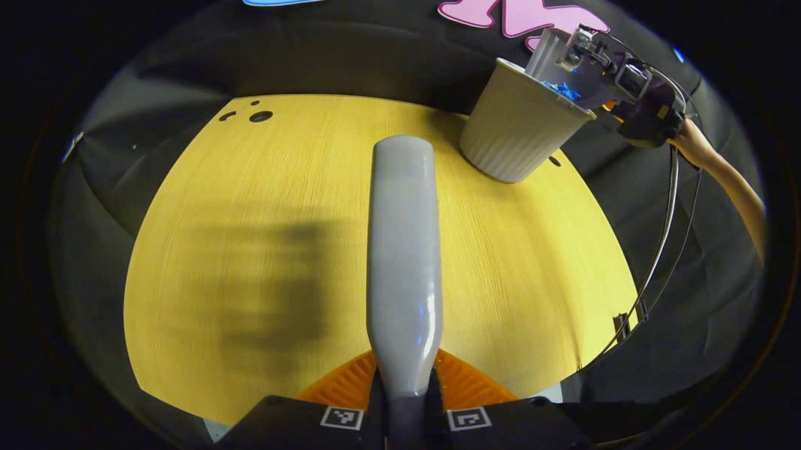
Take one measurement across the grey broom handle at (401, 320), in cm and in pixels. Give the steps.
Actual size ≈ 3.0 cm
Edges: (367, 320), (442, 320)
Apparent size = 442 - 367 = 75 px
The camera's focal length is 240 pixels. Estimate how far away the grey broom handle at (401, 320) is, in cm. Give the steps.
Distance = focal length · actual size / apparent size = 240 · 3.0 / 75 = 9.6 cm
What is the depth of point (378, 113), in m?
0.368
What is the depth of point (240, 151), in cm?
25.5
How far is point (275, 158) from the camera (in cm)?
26.3
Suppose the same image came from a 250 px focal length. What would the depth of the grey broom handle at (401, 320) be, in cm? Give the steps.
Distance = focal length · actual size / apparent size = 250 · 3.0 / 75 = 10.0 cm
